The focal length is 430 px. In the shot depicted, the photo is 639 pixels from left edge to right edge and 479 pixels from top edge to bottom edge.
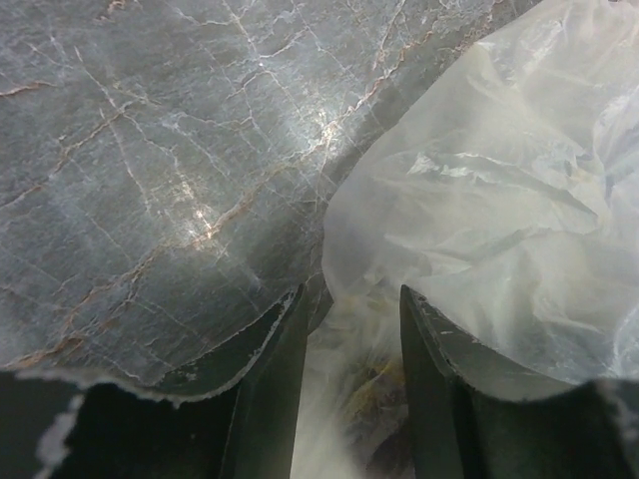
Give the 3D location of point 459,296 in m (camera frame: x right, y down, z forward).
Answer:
(0.057, 0.023, 0.172)

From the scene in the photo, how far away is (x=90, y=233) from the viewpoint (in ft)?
0.392

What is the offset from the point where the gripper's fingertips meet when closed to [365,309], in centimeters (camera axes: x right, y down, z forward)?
(0.6, 0.8, 1.7)

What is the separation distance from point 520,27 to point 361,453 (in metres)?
0.207

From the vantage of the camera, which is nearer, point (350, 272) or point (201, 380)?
point (201, 380)

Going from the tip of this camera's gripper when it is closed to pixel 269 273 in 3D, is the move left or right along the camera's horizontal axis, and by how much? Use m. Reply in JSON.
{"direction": "left", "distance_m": 0.029}

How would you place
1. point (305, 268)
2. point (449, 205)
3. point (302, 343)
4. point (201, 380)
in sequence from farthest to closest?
point (449, 205)
point (305, 268)
point (302, 343)
point (201, 380)

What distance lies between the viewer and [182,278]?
0.438 feet

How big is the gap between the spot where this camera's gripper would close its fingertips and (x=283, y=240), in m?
0.030

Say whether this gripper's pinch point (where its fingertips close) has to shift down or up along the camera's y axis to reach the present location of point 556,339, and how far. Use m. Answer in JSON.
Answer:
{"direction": "down", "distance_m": 0.023}

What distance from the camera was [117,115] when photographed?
121mm

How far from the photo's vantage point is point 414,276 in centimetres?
16.9

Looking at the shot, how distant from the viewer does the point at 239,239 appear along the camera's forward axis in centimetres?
14.2

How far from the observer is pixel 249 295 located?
146 millimetres

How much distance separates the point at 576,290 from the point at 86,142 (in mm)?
192

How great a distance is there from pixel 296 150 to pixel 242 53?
0.113ft

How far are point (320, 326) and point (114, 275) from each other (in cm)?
7.3

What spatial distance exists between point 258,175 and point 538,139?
0.136m

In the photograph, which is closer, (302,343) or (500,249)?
(302,343)

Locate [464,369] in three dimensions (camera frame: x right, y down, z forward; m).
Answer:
(0.027, 0.024, 0.076)

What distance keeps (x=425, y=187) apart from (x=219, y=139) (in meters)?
0.086

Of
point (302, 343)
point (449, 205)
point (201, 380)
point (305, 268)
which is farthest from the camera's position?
point (449, 205)

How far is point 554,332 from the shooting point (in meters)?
0.173

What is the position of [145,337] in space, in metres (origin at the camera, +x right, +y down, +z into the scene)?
(-0.050, 0.028, 0.129)

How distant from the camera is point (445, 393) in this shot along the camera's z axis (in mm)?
71

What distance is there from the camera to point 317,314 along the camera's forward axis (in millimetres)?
162

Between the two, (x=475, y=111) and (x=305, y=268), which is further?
(x=475, y=111)
